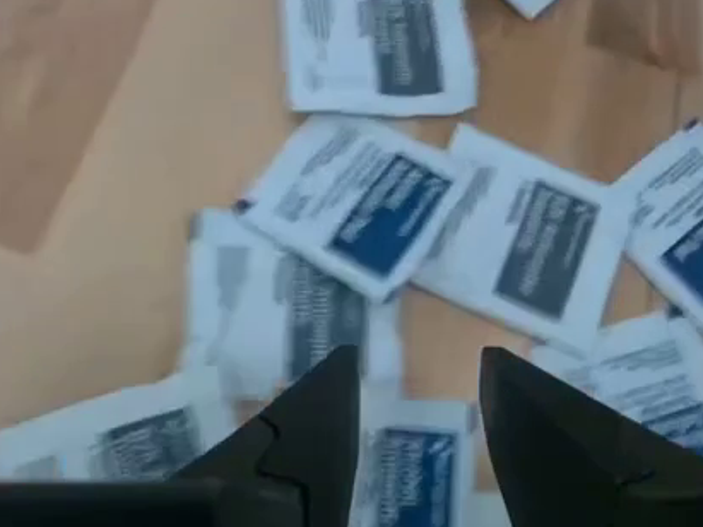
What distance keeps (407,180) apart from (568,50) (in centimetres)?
7.2

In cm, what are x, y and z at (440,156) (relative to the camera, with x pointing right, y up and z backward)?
(2.6, 3.1, -15.9)

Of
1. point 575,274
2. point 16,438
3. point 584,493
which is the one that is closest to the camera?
point 584,493

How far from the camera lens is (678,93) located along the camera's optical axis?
0.173 meters

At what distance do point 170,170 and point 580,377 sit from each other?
12.5cm

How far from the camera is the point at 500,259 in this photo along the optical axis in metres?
0.153

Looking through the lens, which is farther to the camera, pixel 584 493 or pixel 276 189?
pixel 276 189

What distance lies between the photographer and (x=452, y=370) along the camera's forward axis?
0.474 ft

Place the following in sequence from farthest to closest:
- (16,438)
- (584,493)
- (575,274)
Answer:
(575,274) > (16,438) > (584,493)

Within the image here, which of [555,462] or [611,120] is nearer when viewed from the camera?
[555,462]

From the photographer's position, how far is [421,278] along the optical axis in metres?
0.150

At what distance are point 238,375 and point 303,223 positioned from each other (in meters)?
0.043

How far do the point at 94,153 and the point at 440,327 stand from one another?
0.106 m

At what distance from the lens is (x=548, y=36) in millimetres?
176

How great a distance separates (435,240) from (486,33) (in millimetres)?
72

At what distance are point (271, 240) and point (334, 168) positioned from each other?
27 millimetres

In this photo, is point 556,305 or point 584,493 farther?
point 556,305

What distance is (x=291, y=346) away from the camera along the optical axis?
0.142m

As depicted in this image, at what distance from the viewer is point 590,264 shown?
155 mm

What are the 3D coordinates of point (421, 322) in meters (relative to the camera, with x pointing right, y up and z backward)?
(0.019, -0.016, -0.148)

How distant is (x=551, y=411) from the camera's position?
7.5 cm

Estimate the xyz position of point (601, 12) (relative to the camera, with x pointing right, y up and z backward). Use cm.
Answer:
(8.2, 8.2, -18.0)

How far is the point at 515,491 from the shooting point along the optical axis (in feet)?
0.284
